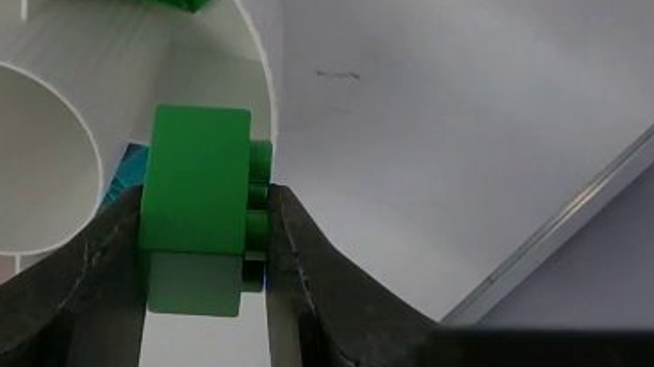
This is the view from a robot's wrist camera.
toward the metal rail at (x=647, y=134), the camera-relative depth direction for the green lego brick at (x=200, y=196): farther
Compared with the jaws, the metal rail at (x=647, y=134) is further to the right in the image.
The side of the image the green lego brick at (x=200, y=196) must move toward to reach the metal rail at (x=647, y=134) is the right.
